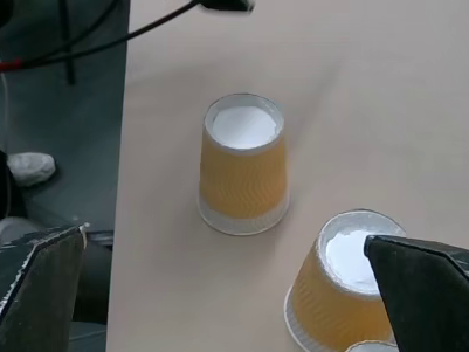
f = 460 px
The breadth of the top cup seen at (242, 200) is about 58 mm.
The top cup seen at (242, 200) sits 319 mm from the camera.
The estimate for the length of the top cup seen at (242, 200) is 101 mm.
